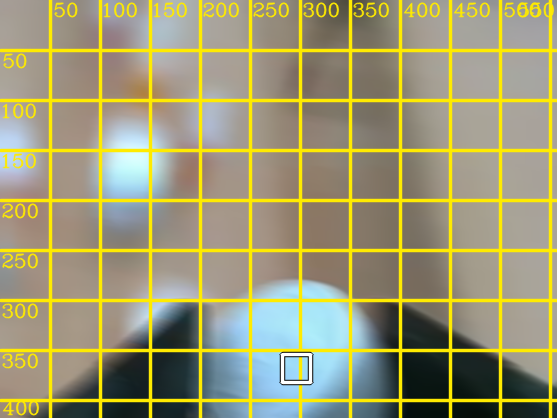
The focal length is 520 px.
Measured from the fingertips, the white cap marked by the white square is 0.02 m away.
